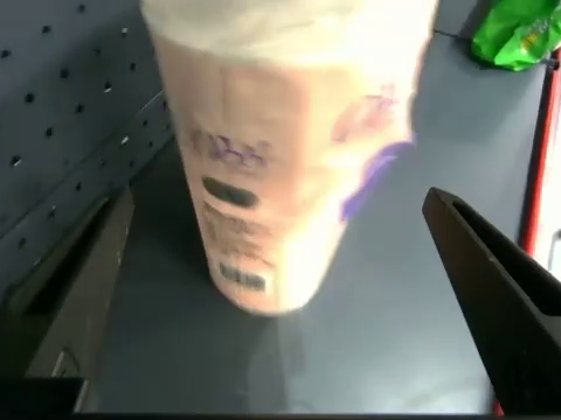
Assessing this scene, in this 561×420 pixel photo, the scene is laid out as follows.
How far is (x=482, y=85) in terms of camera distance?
0.399m

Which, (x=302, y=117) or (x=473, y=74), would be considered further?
(x=473, y=74)

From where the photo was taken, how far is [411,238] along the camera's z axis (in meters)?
0.287

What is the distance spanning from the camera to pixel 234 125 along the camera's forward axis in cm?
11.8

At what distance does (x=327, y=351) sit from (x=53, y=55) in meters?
0.241

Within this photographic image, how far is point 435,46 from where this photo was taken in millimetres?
440

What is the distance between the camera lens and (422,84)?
1.303 feet

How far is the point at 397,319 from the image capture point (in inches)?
9.92

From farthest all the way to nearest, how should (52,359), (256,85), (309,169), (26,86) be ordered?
(26,86), (309,169), (256,85), (52,359)

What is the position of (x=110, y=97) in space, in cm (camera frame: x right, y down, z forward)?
(-11.7, -7.8, 25.7)

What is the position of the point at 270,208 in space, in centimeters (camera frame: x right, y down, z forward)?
(-0.4, -0.1, 15.0)

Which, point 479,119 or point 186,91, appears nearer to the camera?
point 186,91

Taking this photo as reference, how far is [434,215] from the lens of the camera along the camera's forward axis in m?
0.124

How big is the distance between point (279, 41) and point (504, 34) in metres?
0.409

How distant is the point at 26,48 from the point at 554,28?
17.86 inches

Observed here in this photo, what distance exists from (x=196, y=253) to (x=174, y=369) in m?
0.083

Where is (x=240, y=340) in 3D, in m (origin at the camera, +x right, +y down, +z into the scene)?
(-0.026, 0.084, 0.244)

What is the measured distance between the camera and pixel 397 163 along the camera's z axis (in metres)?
0.331

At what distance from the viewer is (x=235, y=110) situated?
0.372 feet

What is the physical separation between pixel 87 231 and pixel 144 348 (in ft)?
0.558

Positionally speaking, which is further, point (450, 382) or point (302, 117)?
point (450, 382)

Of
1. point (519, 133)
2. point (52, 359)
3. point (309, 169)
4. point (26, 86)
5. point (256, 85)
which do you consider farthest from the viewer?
point (519, 133)

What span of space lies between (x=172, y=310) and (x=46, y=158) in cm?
12.9
